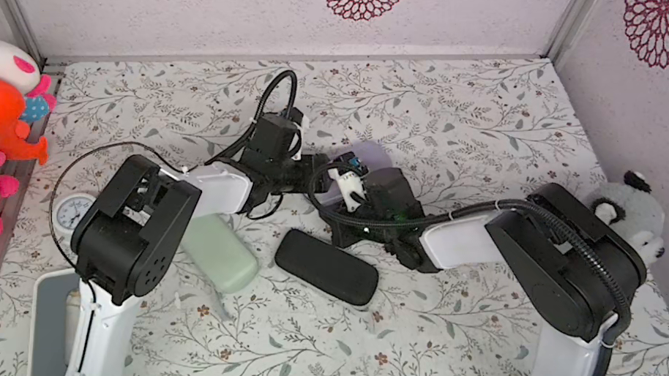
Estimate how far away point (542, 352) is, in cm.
60.8
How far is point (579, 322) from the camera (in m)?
0.503
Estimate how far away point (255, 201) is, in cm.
79.0
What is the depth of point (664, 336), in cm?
85.8
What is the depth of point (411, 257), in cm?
74.6
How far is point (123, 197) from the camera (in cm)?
58.2
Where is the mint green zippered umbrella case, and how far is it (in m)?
(227, 260), 0.910 m
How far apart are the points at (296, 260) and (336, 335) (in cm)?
13.1
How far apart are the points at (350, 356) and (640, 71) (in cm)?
73.8
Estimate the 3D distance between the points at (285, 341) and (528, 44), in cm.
87.1
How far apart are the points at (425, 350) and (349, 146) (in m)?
0.398
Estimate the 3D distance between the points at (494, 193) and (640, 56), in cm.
36.6
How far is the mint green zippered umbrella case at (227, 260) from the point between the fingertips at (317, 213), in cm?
18.4
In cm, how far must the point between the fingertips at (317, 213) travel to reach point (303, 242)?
7.4
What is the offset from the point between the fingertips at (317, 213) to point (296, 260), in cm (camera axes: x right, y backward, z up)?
-4.2, 7.3, -6.4
